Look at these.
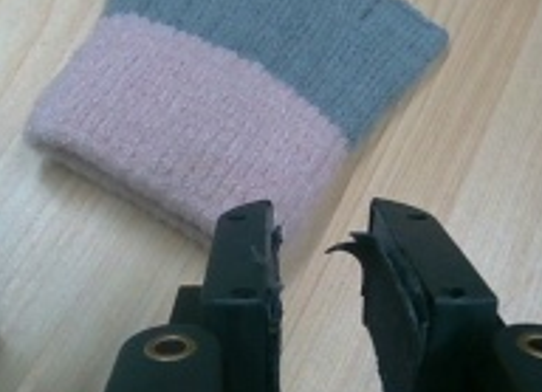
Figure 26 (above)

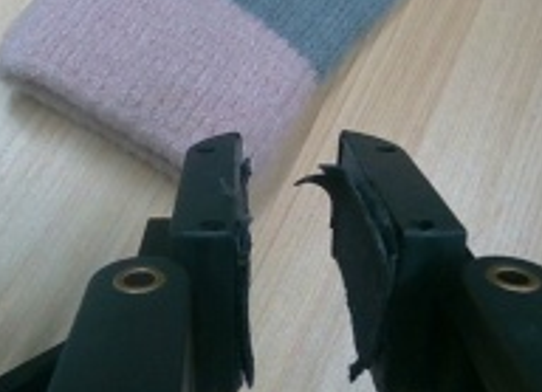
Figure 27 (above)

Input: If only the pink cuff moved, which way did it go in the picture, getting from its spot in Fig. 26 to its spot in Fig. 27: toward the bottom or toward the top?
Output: toward the top
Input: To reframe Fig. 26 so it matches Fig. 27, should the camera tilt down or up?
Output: down
